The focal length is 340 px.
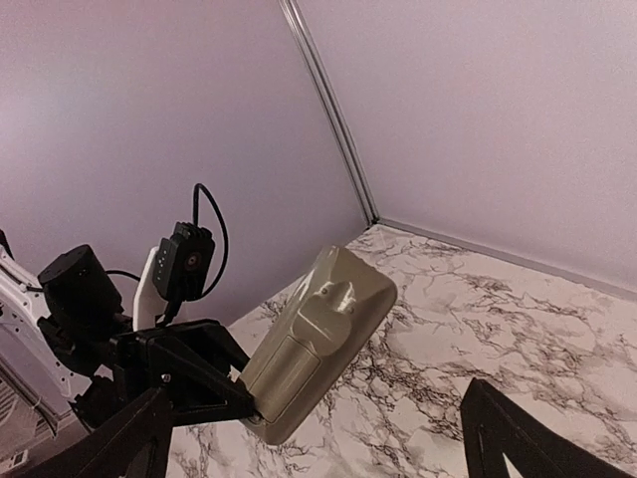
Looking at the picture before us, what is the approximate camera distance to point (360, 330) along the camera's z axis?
176 mm

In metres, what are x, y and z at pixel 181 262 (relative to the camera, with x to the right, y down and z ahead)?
(-0.089, 0.018, 0.225)

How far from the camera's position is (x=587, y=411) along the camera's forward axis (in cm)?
27.5

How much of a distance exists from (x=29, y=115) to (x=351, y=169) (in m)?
0.789

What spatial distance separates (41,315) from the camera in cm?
28.6

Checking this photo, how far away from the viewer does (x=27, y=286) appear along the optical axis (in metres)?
0.305

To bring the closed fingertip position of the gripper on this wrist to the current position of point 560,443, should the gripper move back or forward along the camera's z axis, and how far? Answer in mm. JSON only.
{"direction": "back", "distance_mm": 40}

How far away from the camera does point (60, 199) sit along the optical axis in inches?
22.29

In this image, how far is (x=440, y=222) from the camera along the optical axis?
735mm

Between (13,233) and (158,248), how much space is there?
58.4 cm

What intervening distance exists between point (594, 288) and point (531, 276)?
0.117 metres

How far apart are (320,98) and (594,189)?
0.657 m

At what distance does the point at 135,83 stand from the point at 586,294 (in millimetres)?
912

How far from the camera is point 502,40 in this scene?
1.281ft

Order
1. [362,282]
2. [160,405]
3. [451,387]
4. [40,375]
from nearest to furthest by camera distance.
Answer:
[160,405] → [362,282] → [451,387] → [40,375]

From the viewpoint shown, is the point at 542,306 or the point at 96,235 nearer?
the point at 542,306

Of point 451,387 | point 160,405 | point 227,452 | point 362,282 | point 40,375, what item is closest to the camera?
point 160,405

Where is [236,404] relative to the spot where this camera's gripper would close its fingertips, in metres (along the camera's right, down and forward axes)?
(-0.048, 0.052, 0.096)

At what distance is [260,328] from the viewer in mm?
691

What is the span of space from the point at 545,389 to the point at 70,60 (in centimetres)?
97.4

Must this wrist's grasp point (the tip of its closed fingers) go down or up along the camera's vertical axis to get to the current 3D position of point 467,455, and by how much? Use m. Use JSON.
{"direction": "down", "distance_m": 0.017}

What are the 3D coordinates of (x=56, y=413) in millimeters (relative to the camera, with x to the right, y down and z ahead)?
(-632, 439, 609)

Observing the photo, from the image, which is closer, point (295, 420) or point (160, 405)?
point (160, 405)

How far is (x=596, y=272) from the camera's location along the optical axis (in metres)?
0.430

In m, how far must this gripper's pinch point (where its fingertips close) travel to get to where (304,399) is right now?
0.098

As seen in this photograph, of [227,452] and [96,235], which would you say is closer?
[227,452]

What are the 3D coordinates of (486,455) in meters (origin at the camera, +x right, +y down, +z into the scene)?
(0.051, 0.064, 0.077)
